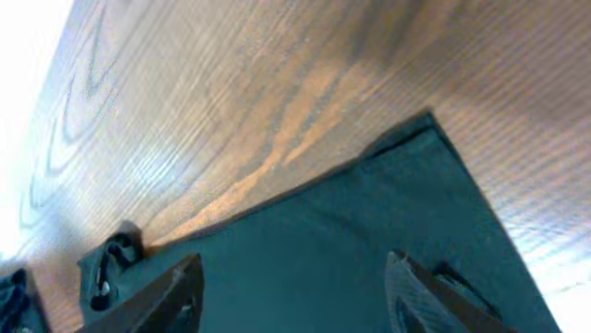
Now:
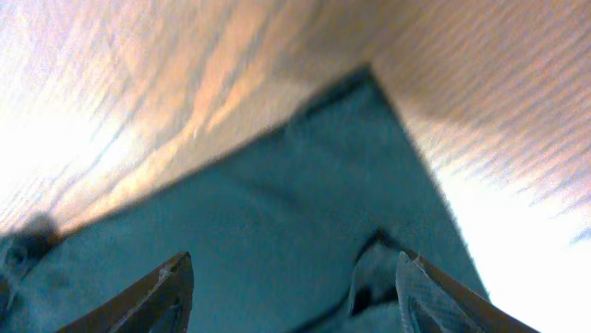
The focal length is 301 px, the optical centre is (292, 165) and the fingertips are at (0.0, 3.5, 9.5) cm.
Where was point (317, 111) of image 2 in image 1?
[383, 152]
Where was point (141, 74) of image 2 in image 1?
[230, 118]
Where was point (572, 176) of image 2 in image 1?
out of view
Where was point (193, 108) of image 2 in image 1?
[272, 147]
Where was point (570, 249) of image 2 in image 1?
out of view
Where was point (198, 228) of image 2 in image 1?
[272, 252]
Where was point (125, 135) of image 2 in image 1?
[212, 167]
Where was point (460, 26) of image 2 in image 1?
[517, 80]
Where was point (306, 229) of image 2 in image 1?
[371, 257]
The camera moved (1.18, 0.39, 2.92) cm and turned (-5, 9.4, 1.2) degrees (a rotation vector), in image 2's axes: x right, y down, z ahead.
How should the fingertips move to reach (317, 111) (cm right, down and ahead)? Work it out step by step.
Match in image 1: (383, 152)
Lens distortion: small
Corrected for the turn = (383, 152) rotated by (5, -9.4, -1.2) degrees = (331, 125)
Parallax in x = 331 - 317 = 14 px
Pixels from centre = 331 - 292 = 39 px
Depth = (focal length * move right - pixels from centre * move ahead) / parallax = (301 * 1.18 - 39 * 2.92) / 14 = (355.18 - 113.88) / 14 = 241.3 / 14 = 17.2 cm
Right of the camera = (x - centre x) * depth / focal length = (317 - 292) * 17.2 / 301 = 1.4 cm
Down from the camera = (y - centre y) * depth / focal length = (111 - 165) * 17.2 / 301 = -3.1 cm
Offset = (right, down, depth) - fingertips = (1.4, -3.1, 17.2) - (0.0, 3.5, 9.5) = (1.4, -6.6, 7.7) cm
Is that point where the fingertips would close? no
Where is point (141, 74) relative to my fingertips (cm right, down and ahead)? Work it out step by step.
Match in image 1: (230, 118)
Lens distortion: small
Corrected for the turn = (230, 118) rotated by (5, -9.4, -1.2) degrees = (173, 89)
Parallax in x = 173 - 141 = 32 px
Pixels from centre = 173 - 292 = -119 px
Depth = (focal length * move right - pixels from centre * move ahead) / parallax = (301 * 1.18 - (-119) * 2.92) / 32 = (355.18 - (-347.48)) / 32 = 702.66 / 32 = 22.0 cm
Right of the camera = (x - centre x) * depth / focal length = (141 - 292) * 22.0 / 301 = -11.0 cm
Down from the camera = (y - centre y) * depth / focal length = (74 - 165) * 22.0 / 301 = -6.7 cm
Offset = (right, down, depth) - fingertips = (-11.0, -6.7, 22.0) - (0.0, 3.5, 9.5) = (-11.0, -10.2, 12.5) cm
Is that point where the fingertips would close? no
